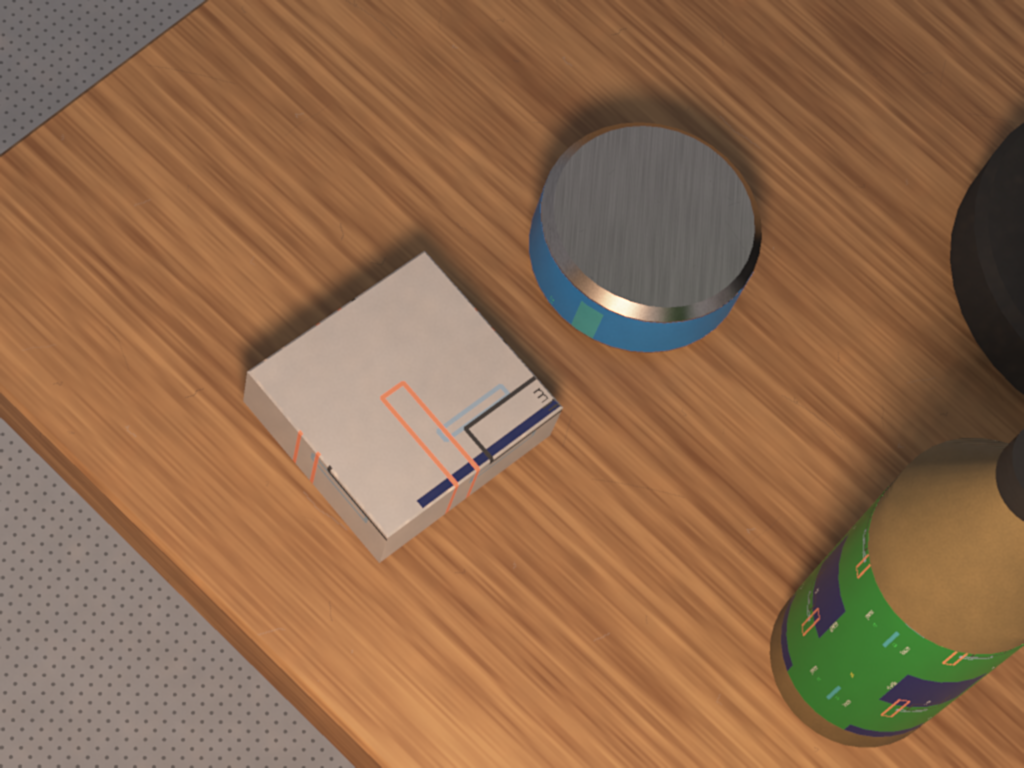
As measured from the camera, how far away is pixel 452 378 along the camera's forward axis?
2.542 feet

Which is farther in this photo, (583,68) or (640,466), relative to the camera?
(583,68)

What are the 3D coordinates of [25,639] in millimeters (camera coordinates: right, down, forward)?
(-317, 166, 1408)

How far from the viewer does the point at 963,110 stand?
2.936ft

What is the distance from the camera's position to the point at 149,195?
2.676 feet

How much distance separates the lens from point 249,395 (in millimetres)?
777

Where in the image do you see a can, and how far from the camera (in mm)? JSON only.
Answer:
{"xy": [644, 237], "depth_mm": 804}

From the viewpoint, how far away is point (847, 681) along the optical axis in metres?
0.726

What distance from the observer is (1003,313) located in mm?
821

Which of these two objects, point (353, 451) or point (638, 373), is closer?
point (353, 451)

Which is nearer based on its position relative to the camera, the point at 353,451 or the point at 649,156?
the point at 353,451

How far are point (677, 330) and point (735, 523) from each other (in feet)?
0.245

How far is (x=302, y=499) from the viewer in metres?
0.776

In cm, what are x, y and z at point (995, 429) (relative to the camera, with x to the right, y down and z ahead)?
(18.7, 1.8, 83.5)

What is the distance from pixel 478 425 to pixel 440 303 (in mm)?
49

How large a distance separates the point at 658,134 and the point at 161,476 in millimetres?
228

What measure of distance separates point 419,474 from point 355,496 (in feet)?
0.079

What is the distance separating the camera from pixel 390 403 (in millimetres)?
767
